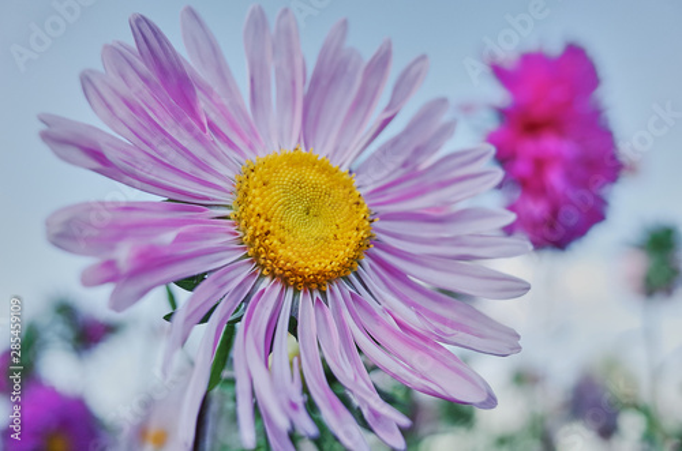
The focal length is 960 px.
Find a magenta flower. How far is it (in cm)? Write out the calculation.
Pixel: (555, 146)
Edge pixels: (547, 56), (564, 247)
Span in the image = sqrt((564 - 547)**2 + (247 - 56)**2) = 192 px
Real span ~ 6.0 cm
Depth = focal length * real span / span in the image = 960 * 6.0 / 192 = 30.0 cm
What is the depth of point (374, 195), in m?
0.228
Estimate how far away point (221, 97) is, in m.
0.208
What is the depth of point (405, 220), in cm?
22.6
